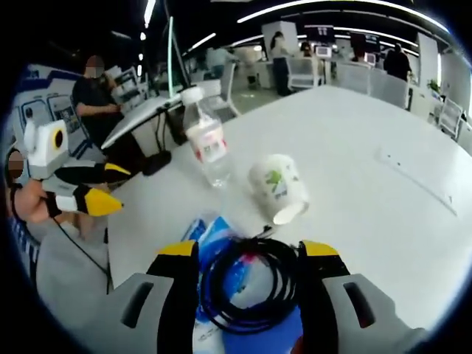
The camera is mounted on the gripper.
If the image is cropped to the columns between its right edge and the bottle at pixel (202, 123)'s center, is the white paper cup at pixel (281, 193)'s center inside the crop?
yes
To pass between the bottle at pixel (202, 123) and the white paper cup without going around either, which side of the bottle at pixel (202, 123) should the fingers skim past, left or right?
right
